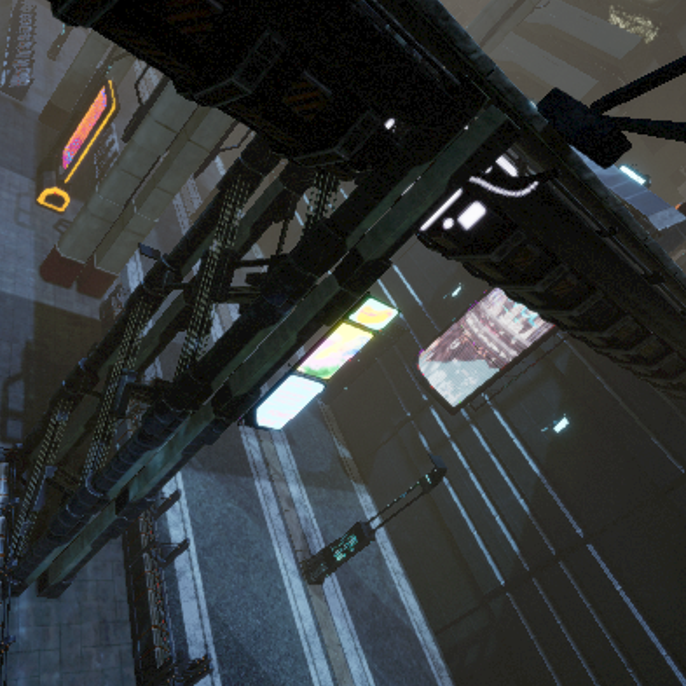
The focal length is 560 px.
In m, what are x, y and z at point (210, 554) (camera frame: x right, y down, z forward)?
(-3.54, 5.36, 15.10)

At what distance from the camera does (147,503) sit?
10.0m

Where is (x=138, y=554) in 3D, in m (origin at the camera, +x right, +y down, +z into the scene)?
(-4.64, 4.64, 12.82)

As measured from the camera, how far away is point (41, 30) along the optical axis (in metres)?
29.8

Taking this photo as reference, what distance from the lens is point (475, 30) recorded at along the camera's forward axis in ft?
91.9

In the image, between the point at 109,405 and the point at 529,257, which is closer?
the point at 529,257

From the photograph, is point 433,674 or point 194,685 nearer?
point 194,685

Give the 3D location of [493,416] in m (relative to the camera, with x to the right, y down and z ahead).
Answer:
(4.79, 2.25, 19.81)

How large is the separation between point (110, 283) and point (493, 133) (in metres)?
14.6

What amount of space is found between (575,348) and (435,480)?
6845mm

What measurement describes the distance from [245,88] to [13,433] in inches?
462

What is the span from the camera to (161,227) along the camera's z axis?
80.2 ft

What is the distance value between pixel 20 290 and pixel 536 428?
16.5 metres

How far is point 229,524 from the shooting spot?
16232mm

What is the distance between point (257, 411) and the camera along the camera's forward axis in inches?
372

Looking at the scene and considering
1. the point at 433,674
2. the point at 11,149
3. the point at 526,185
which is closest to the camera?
the point at 526,185

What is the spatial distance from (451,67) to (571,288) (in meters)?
4.07

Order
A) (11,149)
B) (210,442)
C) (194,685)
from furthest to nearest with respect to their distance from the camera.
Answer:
(11,149), (194,685), (210,442)

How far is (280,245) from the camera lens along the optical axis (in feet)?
30.6

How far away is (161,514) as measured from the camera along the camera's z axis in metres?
14.3

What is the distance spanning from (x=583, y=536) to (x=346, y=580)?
6882mm

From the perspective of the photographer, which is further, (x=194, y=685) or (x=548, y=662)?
(x=548, y=662)

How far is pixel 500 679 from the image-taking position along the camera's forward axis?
1827 centimetres
